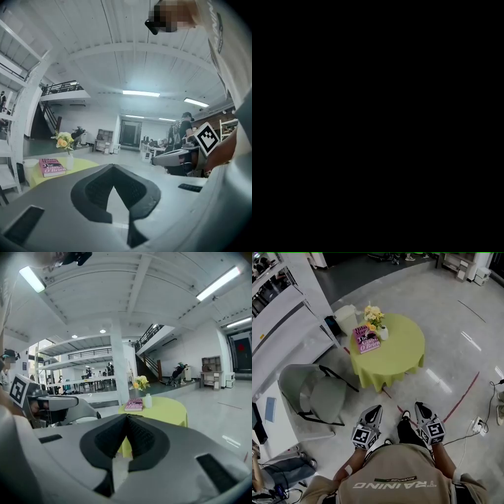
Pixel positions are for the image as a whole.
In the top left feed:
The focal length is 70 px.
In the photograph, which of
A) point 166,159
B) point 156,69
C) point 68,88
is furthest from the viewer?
point 68,88

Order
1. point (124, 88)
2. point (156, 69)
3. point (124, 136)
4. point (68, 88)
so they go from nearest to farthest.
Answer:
1. point (156, 69)
2. point (124, 88)
3. point (68, 88)
4. point (124, 136)

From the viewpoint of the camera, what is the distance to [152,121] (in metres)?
6.759

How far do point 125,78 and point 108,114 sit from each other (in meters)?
2.544

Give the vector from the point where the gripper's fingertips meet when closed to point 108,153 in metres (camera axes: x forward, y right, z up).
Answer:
(3.666, -0.935, -1.433)

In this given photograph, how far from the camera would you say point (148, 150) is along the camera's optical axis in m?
4.354

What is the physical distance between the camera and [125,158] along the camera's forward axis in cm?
367.7

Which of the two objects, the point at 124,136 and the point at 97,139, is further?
the point at 124,136

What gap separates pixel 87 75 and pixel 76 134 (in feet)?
8.275

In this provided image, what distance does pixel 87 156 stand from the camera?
276.4 cm

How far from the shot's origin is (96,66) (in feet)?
5.592

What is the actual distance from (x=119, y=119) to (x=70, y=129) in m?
3.429

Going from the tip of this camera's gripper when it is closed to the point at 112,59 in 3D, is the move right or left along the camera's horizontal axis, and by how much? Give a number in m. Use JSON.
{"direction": "left", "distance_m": 0.271}

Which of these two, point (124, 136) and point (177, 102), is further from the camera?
point (124, 136)

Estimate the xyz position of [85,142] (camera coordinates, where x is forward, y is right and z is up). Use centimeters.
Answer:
(383.2, -229.2, -94.1)

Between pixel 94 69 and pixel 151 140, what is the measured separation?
5.594 metres

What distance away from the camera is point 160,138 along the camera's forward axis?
6449mm

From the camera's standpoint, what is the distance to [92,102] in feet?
13.703

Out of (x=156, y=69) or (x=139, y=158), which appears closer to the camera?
(x=156, y=69)

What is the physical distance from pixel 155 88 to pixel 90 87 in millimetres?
2591

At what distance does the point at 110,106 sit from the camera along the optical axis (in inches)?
175.30

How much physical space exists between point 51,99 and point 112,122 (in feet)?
14.723

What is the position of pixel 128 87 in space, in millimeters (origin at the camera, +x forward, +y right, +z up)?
(2722, 133, 1489)

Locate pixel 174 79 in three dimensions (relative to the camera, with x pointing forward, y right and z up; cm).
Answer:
(193.1, 155.5, 142.7)

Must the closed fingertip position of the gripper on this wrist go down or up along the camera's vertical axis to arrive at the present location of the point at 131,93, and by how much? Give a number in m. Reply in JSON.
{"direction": "up", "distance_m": 1.113}

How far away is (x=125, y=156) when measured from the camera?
4.045 metres

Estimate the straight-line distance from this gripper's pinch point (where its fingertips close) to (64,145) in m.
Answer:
0.503
